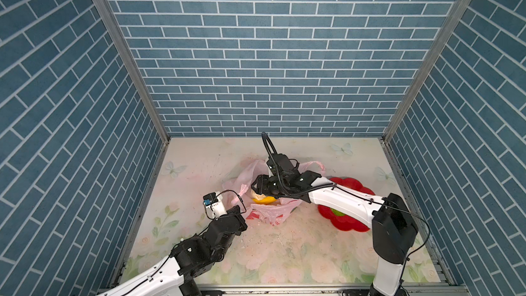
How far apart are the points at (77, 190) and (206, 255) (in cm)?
45.2
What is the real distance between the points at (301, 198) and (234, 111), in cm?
66.6
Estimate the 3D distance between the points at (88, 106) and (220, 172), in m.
0.549
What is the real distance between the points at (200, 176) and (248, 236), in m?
0.371
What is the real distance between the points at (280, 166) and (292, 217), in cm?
36.6
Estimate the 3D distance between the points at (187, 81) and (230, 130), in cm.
32.8
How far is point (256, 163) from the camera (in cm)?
87.8
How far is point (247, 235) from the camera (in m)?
0.898
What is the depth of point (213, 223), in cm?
55.5
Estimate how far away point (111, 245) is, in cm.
83.4
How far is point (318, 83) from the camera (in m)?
1.028
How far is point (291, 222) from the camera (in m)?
0.937
